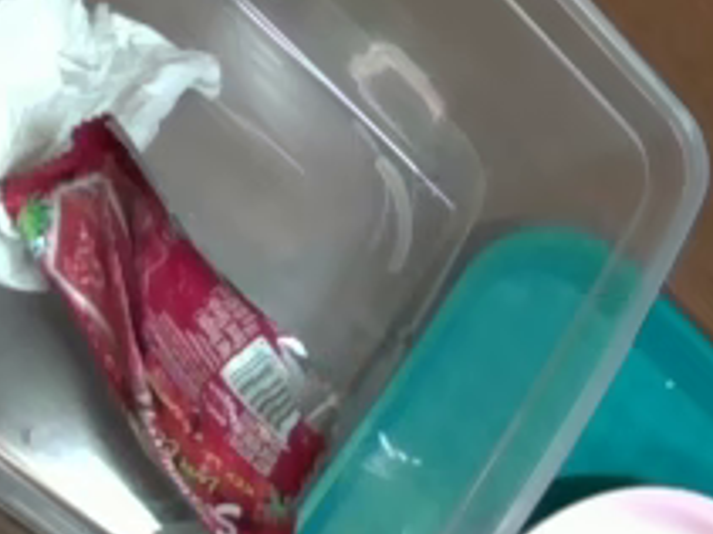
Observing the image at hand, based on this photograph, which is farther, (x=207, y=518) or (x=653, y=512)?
(x=653, y=512)

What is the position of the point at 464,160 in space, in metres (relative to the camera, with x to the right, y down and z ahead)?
(0.035, -0.036, 0.383)

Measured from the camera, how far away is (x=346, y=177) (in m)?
0.37

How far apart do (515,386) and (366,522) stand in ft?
0.23

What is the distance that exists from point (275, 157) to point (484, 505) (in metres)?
0.14

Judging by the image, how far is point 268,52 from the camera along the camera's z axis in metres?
0.36

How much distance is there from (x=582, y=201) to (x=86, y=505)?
0.18 metres

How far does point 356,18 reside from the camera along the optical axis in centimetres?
36.2

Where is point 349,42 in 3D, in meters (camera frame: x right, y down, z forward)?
(-0.003, -0.073, 0.367)

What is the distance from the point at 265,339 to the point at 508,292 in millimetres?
98

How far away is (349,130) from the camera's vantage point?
0.37m

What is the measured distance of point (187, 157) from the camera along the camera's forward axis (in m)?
0.34

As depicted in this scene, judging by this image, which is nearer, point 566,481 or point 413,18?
point 413,18

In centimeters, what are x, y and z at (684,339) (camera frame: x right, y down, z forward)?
(11.8, 2.7, 42.1)

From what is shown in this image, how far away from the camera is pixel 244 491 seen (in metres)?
0.32

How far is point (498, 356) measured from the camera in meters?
0.38

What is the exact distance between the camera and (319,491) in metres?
0.35

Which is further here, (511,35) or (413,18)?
(413,18)

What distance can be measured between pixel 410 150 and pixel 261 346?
9.4 centimetres

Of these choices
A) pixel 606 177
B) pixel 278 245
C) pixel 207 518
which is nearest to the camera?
pixel 207 518

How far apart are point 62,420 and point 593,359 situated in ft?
0.49

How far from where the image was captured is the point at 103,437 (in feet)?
1.05

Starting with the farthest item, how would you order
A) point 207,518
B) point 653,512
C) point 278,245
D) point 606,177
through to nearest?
point 653,512, point 278,245, point 606,177, point 207,518
